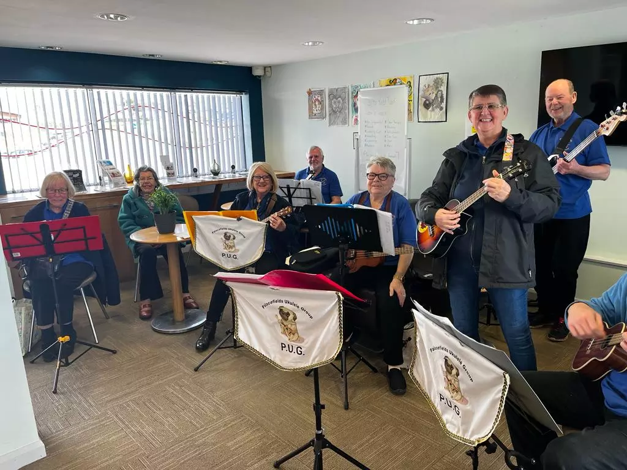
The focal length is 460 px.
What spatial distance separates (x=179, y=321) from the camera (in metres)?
3.54

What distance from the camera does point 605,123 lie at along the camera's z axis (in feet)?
8.86

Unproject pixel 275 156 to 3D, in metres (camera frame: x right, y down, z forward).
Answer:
(-0.54, -1.12, 6.46)

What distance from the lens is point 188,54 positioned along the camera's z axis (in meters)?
4.92

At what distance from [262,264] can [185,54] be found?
2.94m

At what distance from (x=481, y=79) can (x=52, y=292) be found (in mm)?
3899

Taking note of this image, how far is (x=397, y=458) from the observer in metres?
2.02

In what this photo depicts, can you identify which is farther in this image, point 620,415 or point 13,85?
point 13,85

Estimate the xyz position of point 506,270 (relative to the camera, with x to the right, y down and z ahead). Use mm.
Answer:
(795, 145, 1875)

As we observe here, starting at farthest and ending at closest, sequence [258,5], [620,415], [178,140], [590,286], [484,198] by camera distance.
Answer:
[178,140]
[590,286]
[258,5]
[484,198]
[620,415]

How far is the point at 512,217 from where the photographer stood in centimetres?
189

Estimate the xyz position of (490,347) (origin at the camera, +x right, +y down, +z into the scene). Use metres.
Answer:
(0.46, 0.29, 1.20)

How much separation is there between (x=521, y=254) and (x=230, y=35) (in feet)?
10.2

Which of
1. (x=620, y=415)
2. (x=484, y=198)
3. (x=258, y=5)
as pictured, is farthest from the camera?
(x=258, y=5)

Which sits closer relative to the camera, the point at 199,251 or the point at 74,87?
the point at 199,251

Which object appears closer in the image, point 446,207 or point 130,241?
point 446,207

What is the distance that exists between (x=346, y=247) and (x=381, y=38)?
2.71m

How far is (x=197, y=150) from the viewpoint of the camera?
19.2 feet

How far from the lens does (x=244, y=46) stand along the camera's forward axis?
4.52 m

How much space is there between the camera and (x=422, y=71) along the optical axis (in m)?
4.52

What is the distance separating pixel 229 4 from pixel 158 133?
2.92 metres

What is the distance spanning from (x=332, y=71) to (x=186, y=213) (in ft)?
10.6

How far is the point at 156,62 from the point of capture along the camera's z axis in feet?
17.3
